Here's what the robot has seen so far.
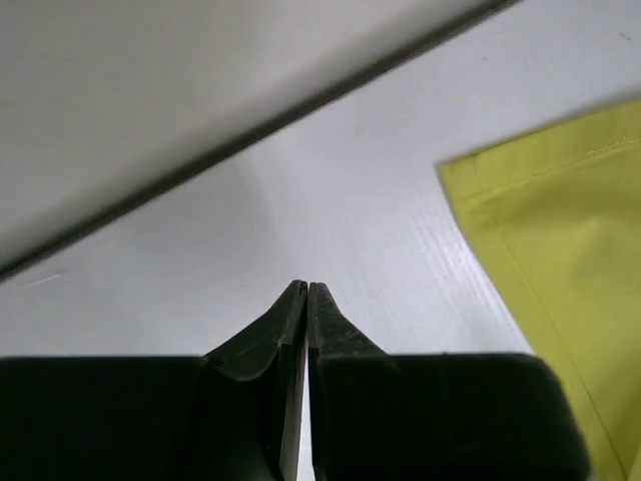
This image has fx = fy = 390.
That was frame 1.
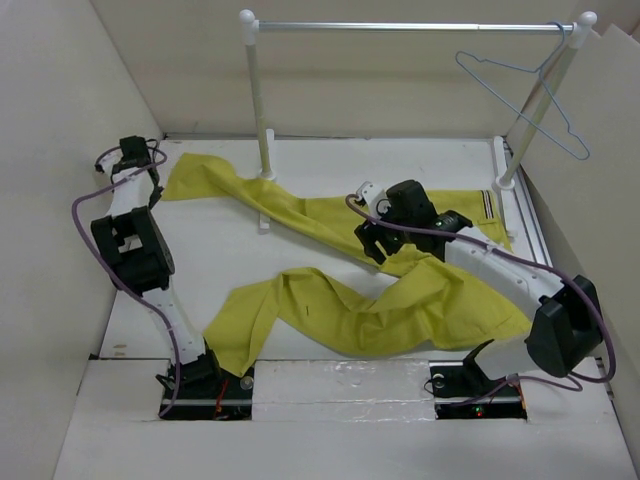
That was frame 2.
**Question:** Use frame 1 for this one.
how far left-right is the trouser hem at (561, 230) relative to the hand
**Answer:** The lateral offset of the trouser hem at (561, 230) from the gripper fingertips is 13.1 cm to the right.

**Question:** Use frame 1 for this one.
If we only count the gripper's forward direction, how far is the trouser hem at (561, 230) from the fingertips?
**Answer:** Depth-wise, along the approach, the trouser hem at (561, 230) lies in front of the fingers by 5.3 cm.

